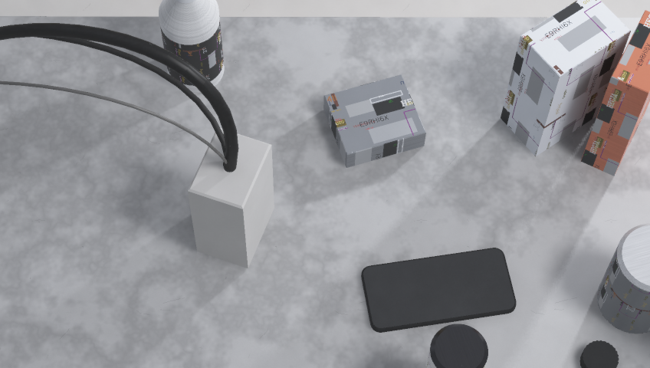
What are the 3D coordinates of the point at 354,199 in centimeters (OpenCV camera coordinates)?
(3.2, 1.7, 145.7)

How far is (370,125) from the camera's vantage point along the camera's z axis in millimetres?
1467

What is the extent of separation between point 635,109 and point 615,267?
6.42 inches

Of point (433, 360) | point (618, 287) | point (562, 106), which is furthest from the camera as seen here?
point (562, 106)

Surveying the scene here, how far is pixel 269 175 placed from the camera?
1.370 m

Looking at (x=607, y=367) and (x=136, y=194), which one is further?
(x=136, y=194)

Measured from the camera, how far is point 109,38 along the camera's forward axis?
119.8 cm

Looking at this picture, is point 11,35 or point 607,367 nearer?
point 11,35

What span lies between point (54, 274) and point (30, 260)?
1.20 inches

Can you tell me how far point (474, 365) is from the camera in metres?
1.227

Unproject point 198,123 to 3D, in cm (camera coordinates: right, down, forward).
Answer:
(-13.9, -6.7, 150.0)

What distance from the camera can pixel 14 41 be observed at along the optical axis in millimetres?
1548

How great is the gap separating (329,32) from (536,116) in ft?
0.893

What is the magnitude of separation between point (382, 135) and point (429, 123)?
0.070 meters

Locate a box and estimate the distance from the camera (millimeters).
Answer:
(622, 103), 1362 millimeters

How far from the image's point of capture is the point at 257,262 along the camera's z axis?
55.93 inches

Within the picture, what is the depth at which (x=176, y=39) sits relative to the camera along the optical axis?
1.431 m

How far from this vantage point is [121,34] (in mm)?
1197
